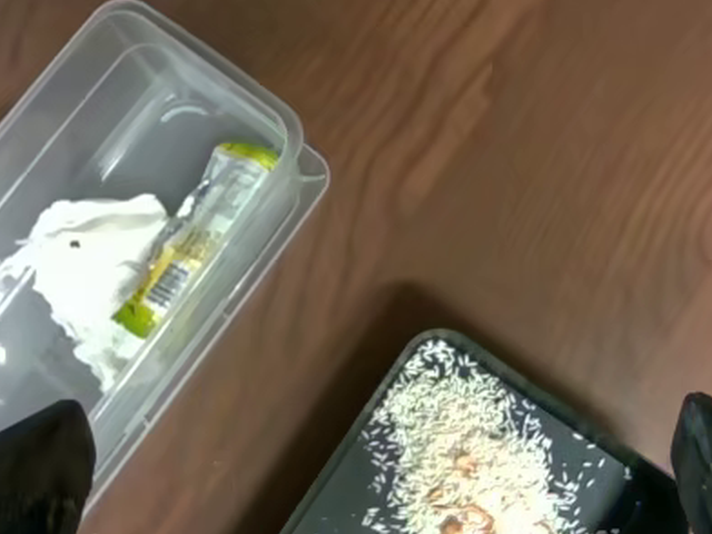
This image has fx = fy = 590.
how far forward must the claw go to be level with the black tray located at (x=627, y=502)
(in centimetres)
Approximately 19.0 cm
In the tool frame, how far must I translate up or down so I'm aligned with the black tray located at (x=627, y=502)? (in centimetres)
22.9 cm down
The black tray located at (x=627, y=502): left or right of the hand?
Right
